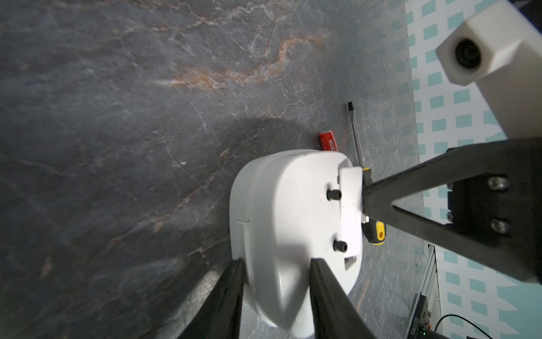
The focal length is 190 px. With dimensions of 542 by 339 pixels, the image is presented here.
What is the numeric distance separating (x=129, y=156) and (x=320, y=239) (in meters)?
0.10

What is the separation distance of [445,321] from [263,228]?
77.5 cm

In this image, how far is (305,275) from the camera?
94mm

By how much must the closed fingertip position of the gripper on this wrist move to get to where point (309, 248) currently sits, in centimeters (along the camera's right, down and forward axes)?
(1.8, -1.0, 0.3)

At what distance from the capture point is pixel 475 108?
47.1 cm

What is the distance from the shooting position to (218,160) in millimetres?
108

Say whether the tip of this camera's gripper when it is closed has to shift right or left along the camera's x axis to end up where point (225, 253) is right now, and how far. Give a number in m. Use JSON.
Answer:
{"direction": "left", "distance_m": 0.027}

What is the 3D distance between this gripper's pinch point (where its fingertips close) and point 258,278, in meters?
0.009

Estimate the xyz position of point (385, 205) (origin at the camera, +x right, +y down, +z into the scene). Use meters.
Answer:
(0.076, 0.026, 0.129)

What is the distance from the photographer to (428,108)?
1.747 ft

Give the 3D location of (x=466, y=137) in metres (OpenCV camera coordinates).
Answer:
(0.499, -0.065, 0.489)

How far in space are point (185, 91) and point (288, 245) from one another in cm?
8.8

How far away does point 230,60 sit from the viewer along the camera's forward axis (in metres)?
0.12

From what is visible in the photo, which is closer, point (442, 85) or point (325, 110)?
point (325, 110)

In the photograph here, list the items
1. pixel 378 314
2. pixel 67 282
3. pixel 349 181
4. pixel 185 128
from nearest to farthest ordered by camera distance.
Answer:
pixel 67 282 < pixel 185 128 < pixel 349 181 < pixel 378 314

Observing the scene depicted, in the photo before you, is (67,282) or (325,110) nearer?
(67,282)

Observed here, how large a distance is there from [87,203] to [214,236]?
55mm

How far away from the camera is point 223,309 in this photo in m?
0.07

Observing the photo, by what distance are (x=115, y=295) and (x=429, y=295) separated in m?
0.65

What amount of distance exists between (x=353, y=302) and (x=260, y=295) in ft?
0.56

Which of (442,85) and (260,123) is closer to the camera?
(260,123)

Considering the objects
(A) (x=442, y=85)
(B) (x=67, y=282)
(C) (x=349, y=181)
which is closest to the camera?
(B) (x=67, y=282)

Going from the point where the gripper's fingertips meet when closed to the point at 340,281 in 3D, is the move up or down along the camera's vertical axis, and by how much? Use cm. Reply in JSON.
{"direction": "down", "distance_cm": 1.8}

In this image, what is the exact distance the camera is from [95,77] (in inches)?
2.92

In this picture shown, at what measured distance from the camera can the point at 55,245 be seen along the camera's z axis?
0.212 ft

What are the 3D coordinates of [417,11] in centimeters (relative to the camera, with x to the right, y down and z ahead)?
(39.9, -39.6, 52.4)

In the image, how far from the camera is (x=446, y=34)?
491 mm
